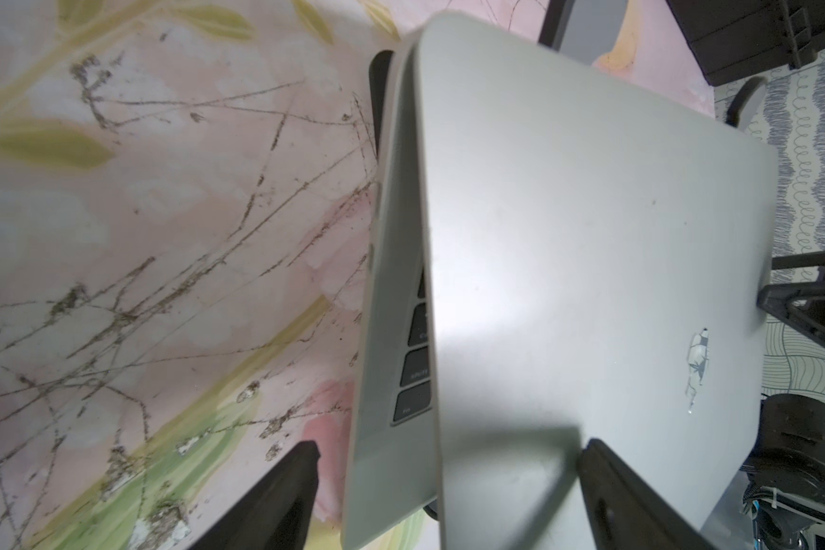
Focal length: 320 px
Query: In this picture, how far from the camera is the laptop at 573,216?
Result: That's 8.7 centimeters.
Query: Side offset from my fingertips to the laptop at 573,216?
Result: Close to 3.4 centimeters to the right.
